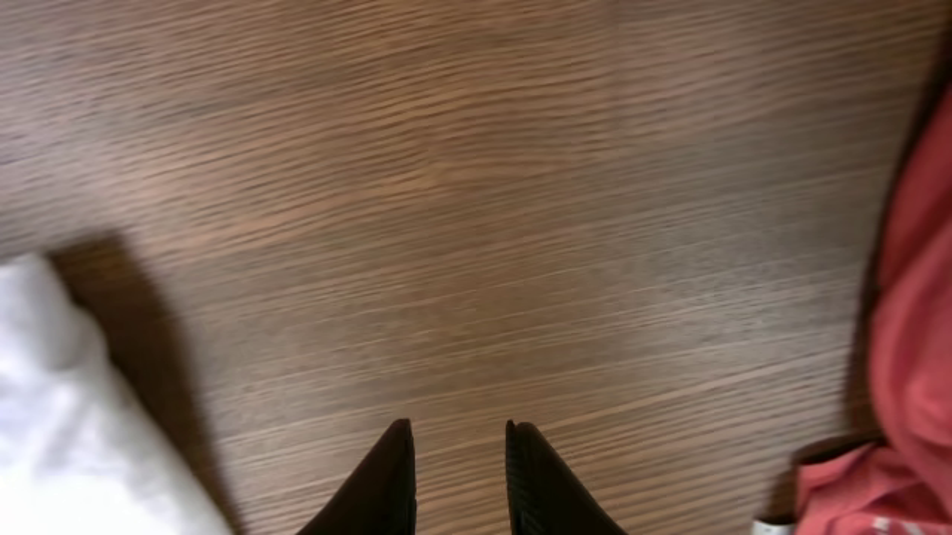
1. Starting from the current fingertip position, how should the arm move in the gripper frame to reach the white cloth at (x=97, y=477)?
15.7cm left; 9.2cm down; 7.2cm forward
